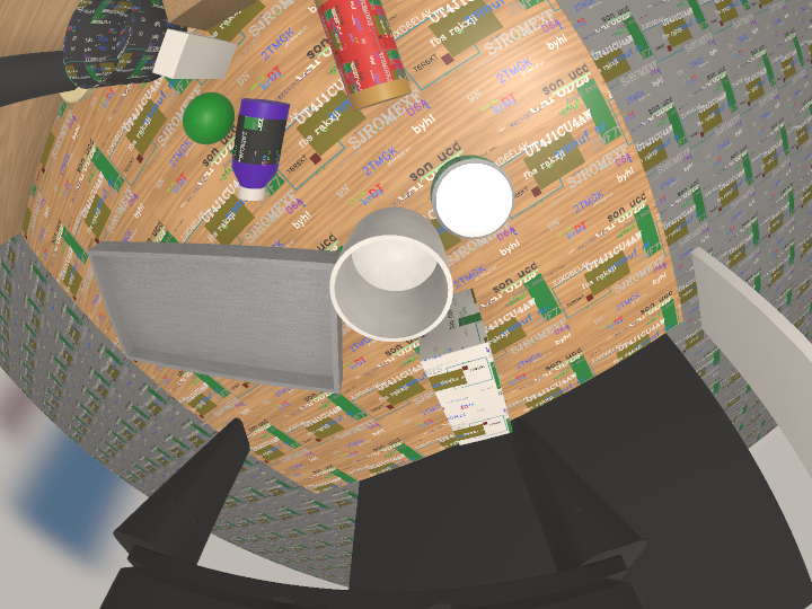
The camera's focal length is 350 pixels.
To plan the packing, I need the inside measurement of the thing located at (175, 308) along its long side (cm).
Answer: 37.4 cm
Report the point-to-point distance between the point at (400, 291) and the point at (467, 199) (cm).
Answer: 14.5 cm
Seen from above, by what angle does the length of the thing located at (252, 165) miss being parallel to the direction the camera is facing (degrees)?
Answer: 15 deg
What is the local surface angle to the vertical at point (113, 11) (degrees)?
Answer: 0 deg
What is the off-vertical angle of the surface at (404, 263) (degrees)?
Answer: 90 deg
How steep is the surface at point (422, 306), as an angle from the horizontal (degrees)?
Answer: 89 deg
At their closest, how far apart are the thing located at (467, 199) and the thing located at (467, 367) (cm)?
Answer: 7.6 cm
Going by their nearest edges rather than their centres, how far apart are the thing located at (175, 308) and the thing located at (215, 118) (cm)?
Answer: 13.0 cm
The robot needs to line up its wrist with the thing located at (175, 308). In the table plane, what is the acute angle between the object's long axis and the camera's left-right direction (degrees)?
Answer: 5 deg
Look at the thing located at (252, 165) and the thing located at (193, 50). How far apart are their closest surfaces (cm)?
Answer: 4.5 cm
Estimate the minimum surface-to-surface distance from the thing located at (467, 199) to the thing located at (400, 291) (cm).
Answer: 1.0 cm
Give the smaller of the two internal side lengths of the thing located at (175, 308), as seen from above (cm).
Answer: 18.8 cm
